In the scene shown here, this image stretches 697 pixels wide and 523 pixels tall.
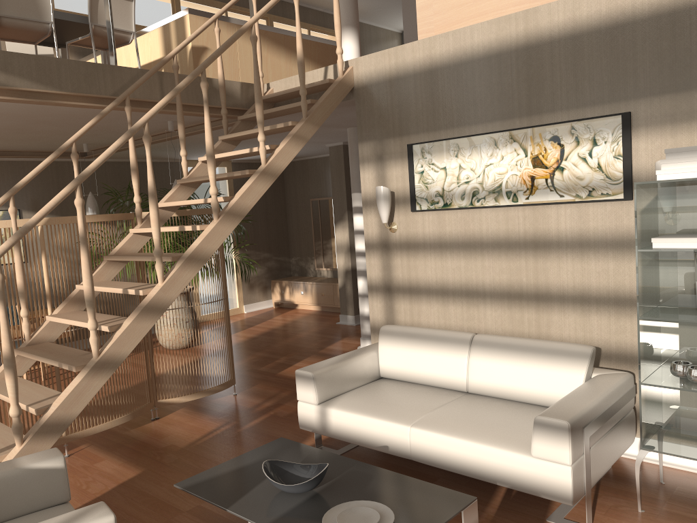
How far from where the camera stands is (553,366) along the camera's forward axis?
11.0 ft

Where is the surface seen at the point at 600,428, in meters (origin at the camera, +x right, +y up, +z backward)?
(1.22, -0.80, -2.92)

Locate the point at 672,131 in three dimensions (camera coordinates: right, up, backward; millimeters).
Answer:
(1735, 699, -3236)

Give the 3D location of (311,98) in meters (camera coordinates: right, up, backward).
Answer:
(-0.31, 1.34, -4.98)

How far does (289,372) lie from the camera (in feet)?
19.4

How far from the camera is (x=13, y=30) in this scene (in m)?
4.78

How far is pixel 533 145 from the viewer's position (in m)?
3.74

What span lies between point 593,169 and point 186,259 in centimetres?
244

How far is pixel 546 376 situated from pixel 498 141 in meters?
1.52

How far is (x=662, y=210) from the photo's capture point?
10.0 feet

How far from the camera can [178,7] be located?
28.2ft

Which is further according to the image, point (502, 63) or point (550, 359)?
point (502, 63)

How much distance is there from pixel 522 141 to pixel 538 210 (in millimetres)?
443

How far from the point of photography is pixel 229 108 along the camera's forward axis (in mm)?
5103

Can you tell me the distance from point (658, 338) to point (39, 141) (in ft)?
19.9

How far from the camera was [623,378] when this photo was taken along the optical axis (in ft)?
10.5

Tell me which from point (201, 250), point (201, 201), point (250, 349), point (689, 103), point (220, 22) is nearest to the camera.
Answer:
point (689, 103)

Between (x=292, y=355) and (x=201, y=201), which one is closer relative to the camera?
(x=201, y=201)

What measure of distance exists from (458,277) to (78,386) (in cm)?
249

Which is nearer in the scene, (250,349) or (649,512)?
(649,512)

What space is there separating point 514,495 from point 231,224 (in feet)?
7.44

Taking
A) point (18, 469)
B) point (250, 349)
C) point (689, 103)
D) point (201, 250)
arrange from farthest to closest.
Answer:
point (250, 349) → point (201, 250) → point (689, 103) → point (18, 469)

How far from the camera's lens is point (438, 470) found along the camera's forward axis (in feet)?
11.6
